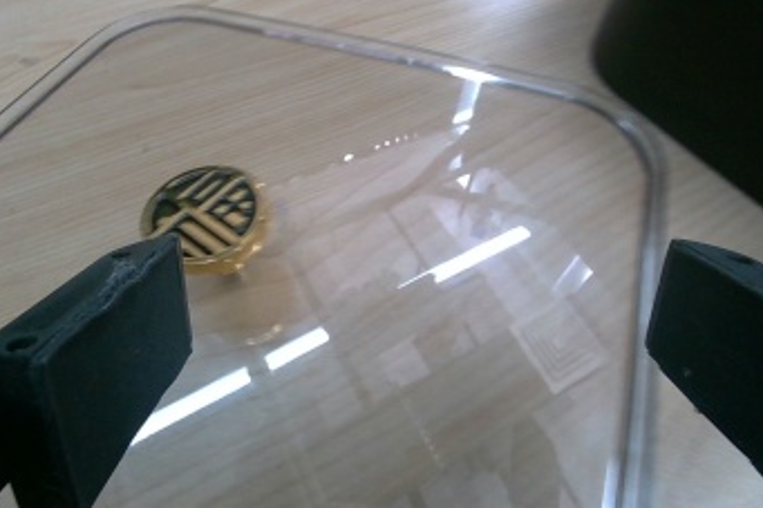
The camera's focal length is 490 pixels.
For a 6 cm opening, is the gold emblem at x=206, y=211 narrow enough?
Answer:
Yes.
